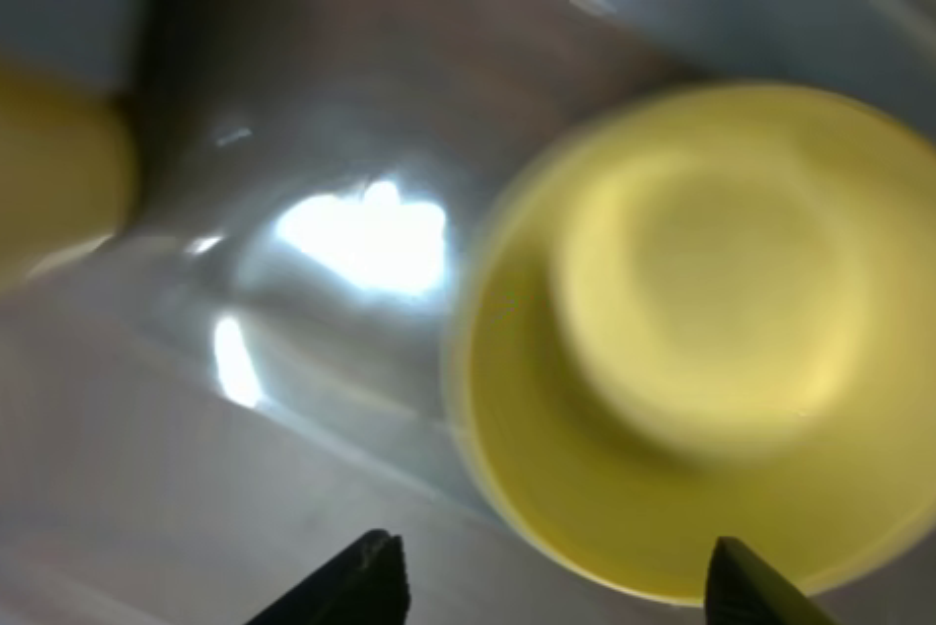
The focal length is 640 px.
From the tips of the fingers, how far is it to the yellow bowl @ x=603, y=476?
Approximately 8.6 centimeters
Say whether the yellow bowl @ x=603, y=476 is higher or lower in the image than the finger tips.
Higher
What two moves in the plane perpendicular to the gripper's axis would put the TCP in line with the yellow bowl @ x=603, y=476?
Right: 1.5 centimeters and down: 3.5 centimeters
